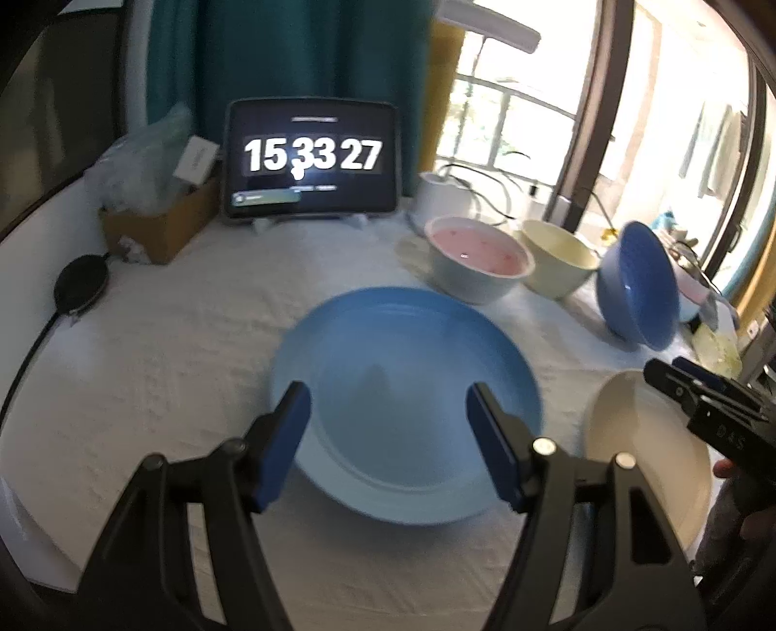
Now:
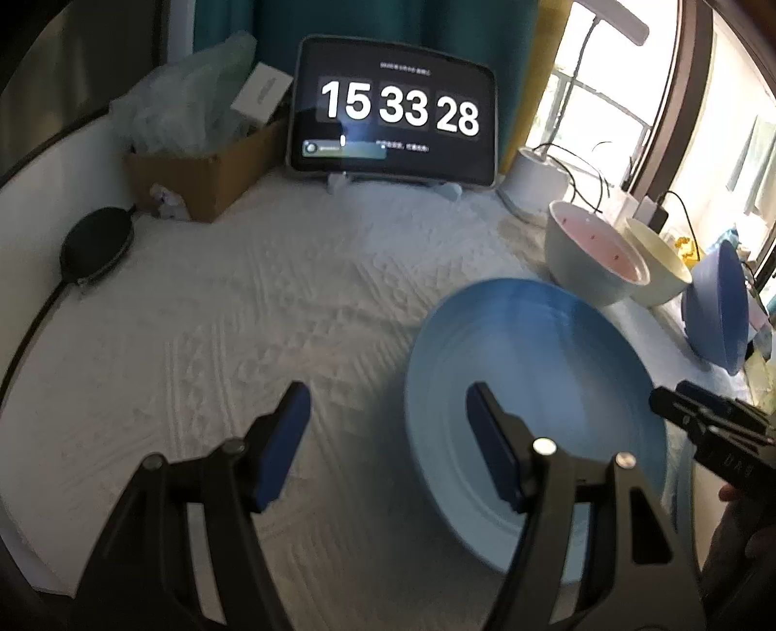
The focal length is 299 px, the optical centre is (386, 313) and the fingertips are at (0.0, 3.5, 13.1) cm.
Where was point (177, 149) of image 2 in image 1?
[136, 209]
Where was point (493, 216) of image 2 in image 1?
[393, 237]
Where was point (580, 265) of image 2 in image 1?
[453, 270]
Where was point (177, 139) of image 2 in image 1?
[136, 201]
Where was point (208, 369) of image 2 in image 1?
[165, 376]
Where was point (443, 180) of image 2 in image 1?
[351, 212]
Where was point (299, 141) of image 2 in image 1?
[230, 194]
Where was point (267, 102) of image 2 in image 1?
[200, 167]
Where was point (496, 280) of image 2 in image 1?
[366, 290]
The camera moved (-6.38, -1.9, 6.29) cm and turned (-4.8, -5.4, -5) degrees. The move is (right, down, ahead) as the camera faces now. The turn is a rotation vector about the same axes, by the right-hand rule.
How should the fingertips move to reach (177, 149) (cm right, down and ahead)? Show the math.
In image 1: (136, 209)
Lens distortion: significant, but it mostly cancels in the depth
Without the rotation = (136, 209) rotated by (4.8, 5.4, 5) degrees = (183, 169)
Parallax in y = 169 − 149 = 20 px
Pixels from centre = 169 − 313 = -144 px
Depth = (focal length × move down − pixels from centre × move ahead) ÷ parallax = (299 × (-1.9) − (-144) × 6.29) ÷ 20 = (-568.1 − (-905.76)) ÷ 20 = 337.66 ÷ 20 = 16.9 cm
Right of the camera ≈ -16.9 cm
Down from the camera ≈ -13.3 cm
From the fingertips = (right, down, depth) − fingertips = (-16.9, -13.3, 16.9) − (0.0, 3.5, 13.1) = (-16.9, -16.8, 3.8) cm
Between the fingers? no
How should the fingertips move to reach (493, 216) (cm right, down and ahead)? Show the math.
In image 1: (393, 237)
Lens distortion: too large to triangulate
Depth ≈ 30.4 cm
Right of the camera ≈ 11.9 cm
Down from the camera ≈ -10.8 cm
From the fingertips = (right, down, depth) − fingertips = (11.9, -10.8, 30.4) − (0.0, 3.5, 13.1) = (11.9, -14.3, 17.3) cm
Between the fingers? no
